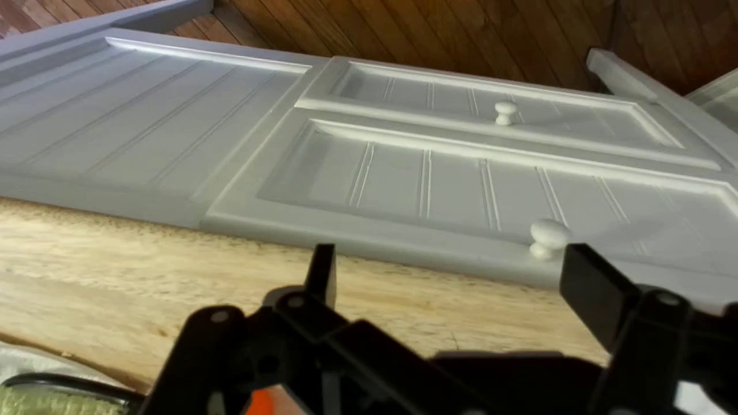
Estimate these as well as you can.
### What is the distance between the camera and the round white knob near [549, 231]?
Roughly 27.6 centimeters.

### Set the gripper width for the round white knob near [549, 231]: how wide is it?
Best guess: 2.2 centimeters.

